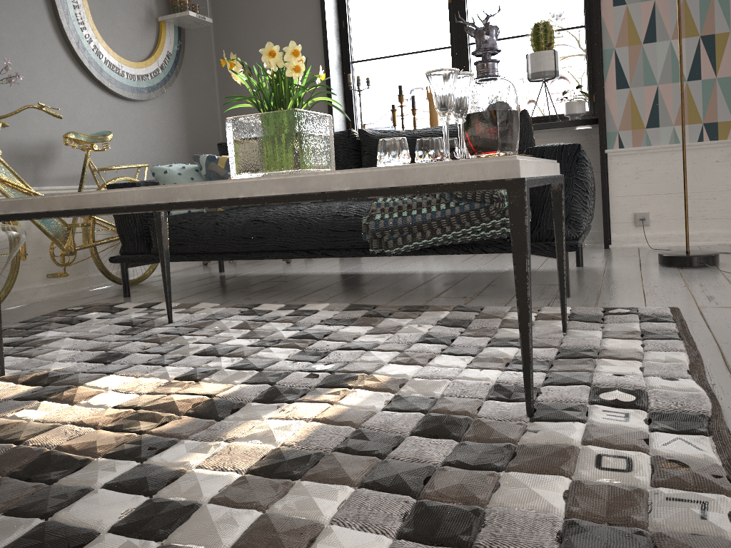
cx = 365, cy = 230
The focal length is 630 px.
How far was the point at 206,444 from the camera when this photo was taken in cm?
116

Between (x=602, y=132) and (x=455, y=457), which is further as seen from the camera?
(x=602, y=132)

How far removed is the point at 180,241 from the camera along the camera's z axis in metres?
2.97

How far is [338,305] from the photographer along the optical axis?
2440 mm

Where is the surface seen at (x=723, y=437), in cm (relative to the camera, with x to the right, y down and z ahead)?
(59, 34, 104)

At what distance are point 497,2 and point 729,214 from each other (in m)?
33.1

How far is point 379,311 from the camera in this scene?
2274 millimetres

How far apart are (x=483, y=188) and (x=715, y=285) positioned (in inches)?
67.5

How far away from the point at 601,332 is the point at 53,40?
321cm

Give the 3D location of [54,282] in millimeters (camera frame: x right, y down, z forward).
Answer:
(-1683, 278, 3418)

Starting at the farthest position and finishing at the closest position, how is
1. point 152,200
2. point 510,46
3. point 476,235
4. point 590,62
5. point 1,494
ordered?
1. point 510,46
2. point 590,62
3. point 476,235
4. point 152,200
5. point 1,494

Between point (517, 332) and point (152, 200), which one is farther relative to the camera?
point (517, 332)

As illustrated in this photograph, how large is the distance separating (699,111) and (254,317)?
2.83 m

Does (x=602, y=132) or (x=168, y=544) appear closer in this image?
(x=168, y=544)

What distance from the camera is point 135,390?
1.54 metres

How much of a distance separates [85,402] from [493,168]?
1067mm

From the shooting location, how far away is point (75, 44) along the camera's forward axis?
140 inches

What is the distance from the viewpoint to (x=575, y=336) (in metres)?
1.75

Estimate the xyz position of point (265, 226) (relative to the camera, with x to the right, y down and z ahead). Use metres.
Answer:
(-0.45, -0.02, 2.82)

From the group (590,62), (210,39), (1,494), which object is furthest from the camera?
(210,39)

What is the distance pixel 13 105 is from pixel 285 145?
230 cm

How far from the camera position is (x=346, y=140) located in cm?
332

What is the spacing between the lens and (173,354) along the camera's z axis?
1.88m
